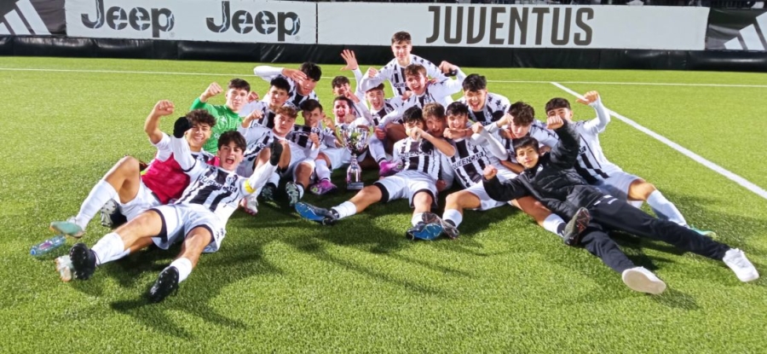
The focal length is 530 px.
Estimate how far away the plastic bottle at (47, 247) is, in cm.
341.8
